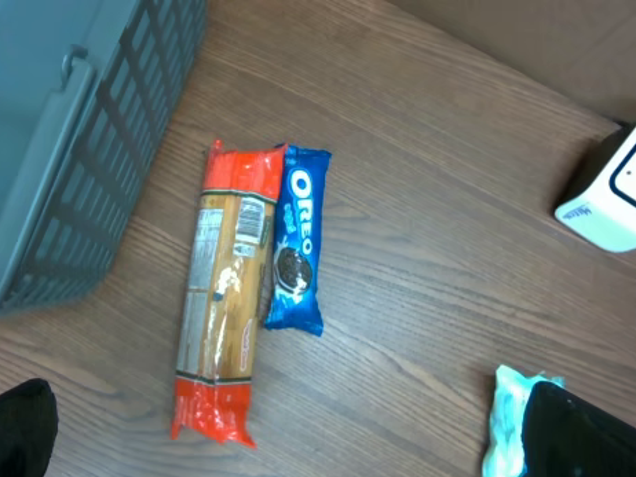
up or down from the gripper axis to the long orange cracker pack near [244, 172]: Down.
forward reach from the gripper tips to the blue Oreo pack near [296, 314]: 11.7in.
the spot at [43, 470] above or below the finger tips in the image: Below.
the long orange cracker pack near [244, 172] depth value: 17.4in.
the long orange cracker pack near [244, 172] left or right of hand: Left.
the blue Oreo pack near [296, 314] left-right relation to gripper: Right.
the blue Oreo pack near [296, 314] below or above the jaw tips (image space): Above.
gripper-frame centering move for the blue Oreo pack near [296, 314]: Right by 0.5in; down by 7.1in.
